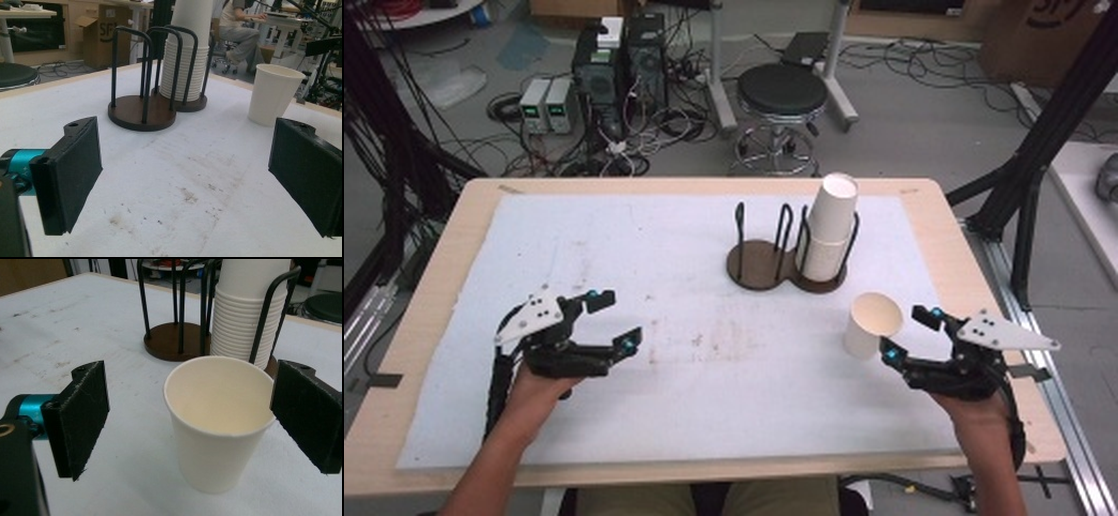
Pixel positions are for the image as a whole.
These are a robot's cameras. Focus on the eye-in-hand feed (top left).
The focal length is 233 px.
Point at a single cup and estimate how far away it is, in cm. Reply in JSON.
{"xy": [274, 95], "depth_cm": 36.8}
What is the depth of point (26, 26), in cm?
234.2
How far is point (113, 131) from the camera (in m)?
0.32
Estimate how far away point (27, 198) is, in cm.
20.5
